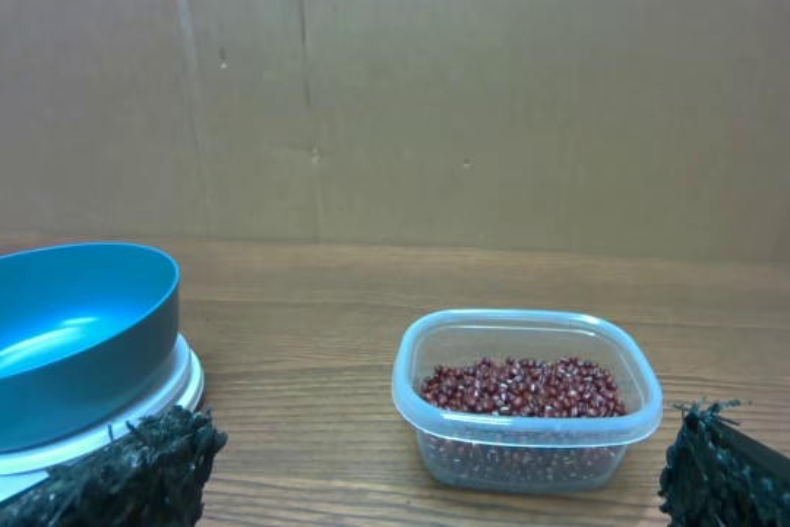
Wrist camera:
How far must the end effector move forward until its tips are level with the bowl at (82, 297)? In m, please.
Around 0.246 meters

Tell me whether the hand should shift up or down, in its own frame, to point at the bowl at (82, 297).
Down

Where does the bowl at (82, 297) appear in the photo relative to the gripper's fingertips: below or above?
Above

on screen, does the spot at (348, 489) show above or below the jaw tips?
Below

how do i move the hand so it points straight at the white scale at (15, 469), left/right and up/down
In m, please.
Left 0.239 meters, then down 0.141 meters

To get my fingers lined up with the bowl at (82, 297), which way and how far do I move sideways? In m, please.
Left 0.285 meters

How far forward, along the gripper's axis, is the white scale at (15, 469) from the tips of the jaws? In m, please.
Around 0.115 meters

